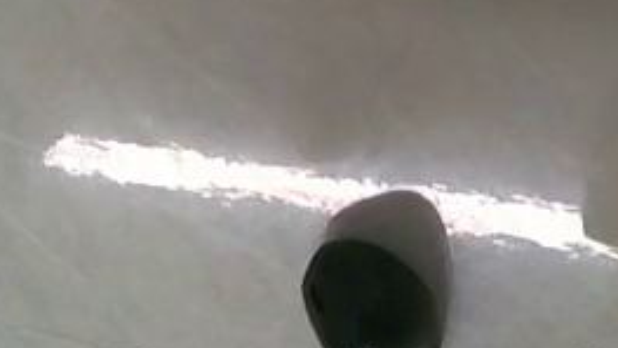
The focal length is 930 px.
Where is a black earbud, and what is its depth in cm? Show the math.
Location: (377, 306)
Edge pixels: (321, 343), (452, 299)
Size in the image = sqrt((452 - 321)^2 + (343 - 299)^2) = 138 px
Physical size: about 1.7 cm
Depth = focal length * physical size / size in the image = 930 * 1.7 / 138 = 11.5 cm
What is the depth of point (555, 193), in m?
0.105
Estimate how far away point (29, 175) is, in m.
0.124
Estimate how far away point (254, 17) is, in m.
0.106
